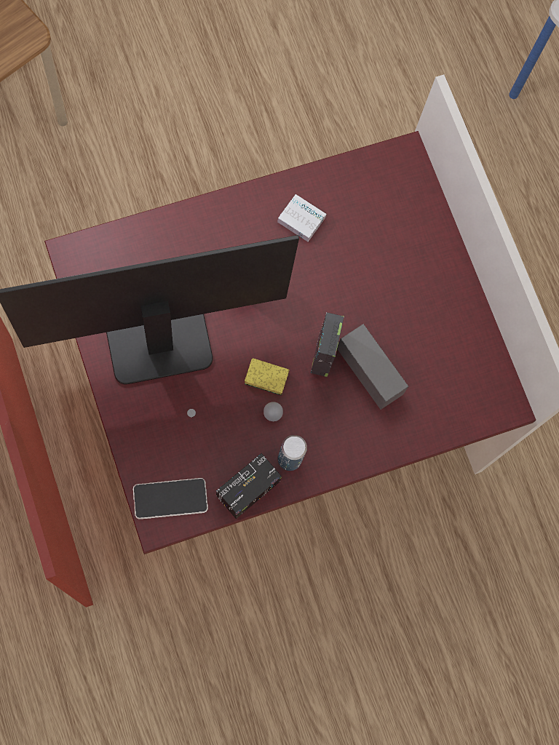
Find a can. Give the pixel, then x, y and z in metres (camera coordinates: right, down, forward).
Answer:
(292, 452), at (0.026, 0.166, 2.431)

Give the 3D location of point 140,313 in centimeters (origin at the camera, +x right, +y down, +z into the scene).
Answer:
(-28.3, -12.0, 238.8)

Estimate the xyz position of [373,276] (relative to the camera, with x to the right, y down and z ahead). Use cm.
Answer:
(21.5, -21.8, 268.6)

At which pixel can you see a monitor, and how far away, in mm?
(152, 305), 2342 mm

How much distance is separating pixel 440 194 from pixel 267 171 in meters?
0.807

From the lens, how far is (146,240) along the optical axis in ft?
8.774

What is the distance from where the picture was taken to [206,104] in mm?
3466

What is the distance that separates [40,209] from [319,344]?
48.57 inches

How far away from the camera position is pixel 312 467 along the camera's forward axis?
2563 millimetres

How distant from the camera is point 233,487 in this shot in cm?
246.9

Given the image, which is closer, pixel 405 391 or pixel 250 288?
pixel 250 288

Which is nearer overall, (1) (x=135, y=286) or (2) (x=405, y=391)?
(1) (x=135, y=286)

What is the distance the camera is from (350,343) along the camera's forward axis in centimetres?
256.1

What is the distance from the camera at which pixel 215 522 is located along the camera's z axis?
251.8cm

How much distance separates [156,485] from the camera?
2522 millimetres

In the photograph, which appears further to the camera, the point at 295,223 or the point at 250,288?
the point at 295,223

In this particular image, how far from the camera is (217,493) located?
8.137ft

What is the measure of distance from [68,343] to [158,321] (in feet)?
3.060

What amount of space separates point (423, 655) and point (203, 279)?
1344mm
